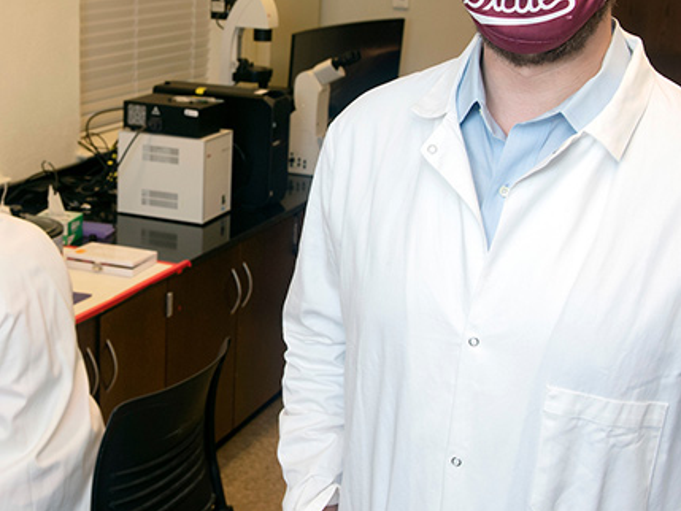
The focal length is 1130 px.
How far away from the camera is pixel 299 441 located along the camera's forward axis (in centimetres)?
149

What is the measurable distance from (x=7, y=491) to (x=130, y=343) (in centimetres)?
88

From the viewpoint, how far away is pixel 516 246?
4.15 ft

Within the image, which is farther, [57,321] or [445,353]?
[57,321]

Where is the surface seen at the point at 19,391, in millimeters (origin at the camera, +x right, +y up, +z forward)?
(-607, -258, 2115)

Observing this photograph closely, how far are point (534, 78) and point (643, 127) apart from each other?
13cm

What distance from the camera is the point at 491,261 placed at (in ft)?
4.16

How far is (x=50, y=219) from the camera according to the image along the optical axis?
10.2 ft

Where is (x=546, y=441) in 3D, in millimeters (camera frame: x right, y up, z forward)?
(219, -199, 1261)

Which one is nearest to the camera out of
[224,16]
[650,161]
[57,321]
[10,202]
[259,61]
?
[650,161]

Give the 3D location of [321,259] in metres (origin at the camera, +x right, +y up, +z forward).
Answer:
(-0.03, 0.00, 1.48)

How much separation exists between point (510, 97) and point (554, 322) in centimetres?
28

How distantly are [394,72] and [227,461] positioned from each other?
2.28 meters

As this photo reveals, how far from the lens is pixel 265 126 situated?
3.58 m

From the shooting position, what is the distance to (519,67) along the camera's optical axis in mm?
1309

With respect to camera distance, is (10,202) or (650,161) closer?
(650,161)

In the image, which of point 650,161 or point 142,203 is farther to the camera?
point 142,203

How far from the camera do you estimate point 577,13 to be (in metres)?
1.24

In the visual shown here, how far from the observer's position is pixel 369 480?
1403 millimetres

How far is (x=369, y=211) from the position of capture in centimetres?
137

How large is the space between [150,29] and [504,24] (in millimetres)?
3373

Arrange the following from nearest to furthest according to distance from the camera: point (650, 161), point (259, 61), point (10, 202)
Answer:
point (650, 161) < point (10, 202) < point (259, 61)

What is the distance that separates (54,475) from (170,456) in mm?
227
